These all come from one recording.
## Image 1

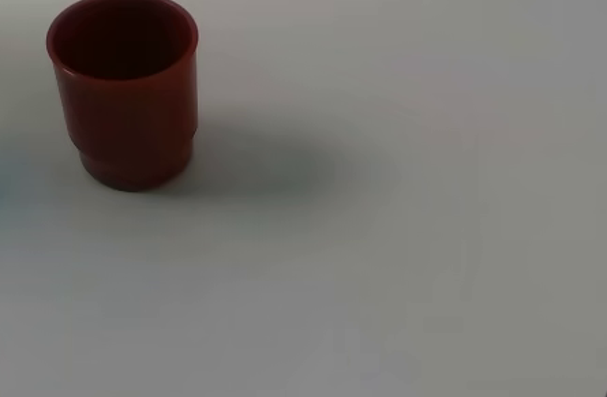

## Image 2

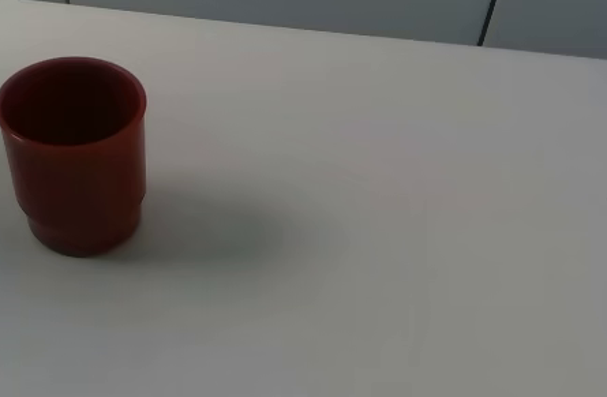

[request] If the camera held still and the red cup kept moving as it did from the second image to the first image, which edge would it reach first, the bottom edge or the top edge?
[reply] the top edge
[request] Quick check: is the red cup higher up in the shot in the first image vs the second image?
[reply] yes
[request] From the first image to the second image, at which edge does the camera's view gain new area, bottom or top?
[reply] top
